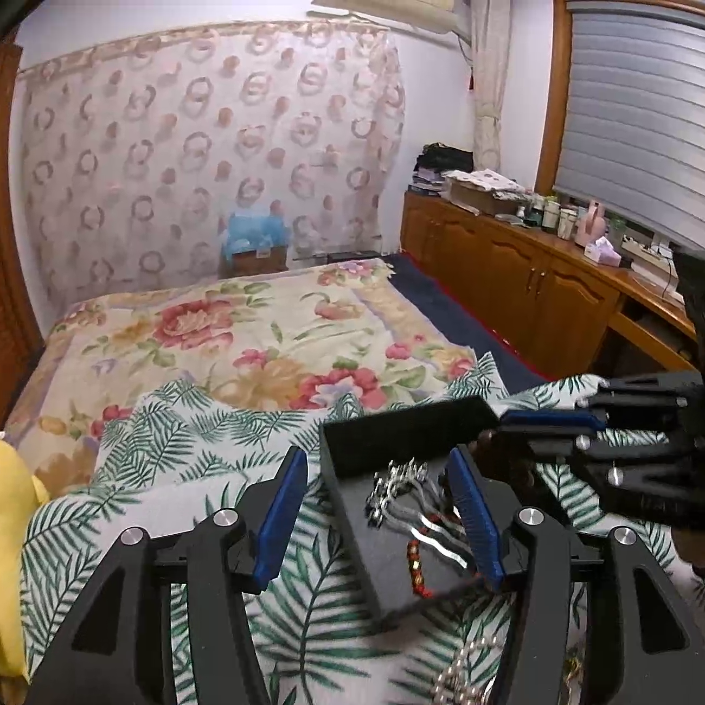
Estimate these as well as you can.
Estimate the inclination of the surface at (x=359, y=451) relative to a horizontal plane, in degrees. 76
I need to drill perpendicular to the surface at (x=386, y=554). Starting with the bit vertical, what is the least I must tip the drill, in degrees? 2
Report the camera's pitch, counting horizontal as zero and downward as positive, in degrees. 37
